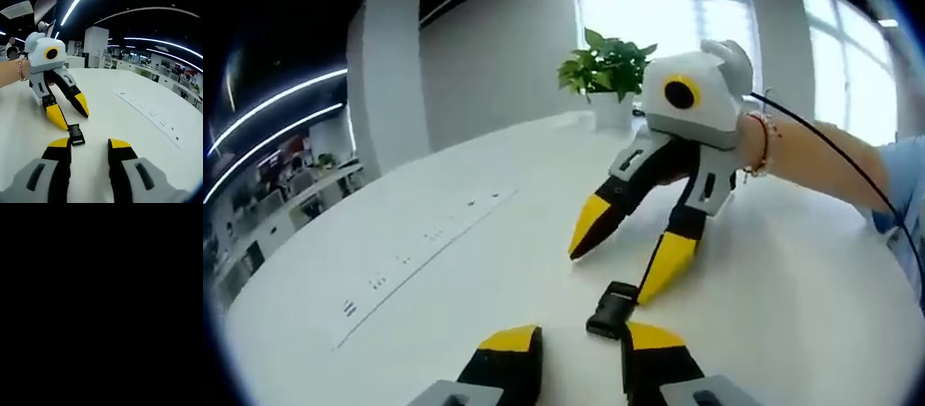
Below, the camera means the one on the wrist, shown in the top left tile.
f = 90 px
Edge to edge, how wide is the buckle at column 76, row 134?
~20 millimetres.

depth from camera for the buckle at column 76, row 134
~130 millimetres.

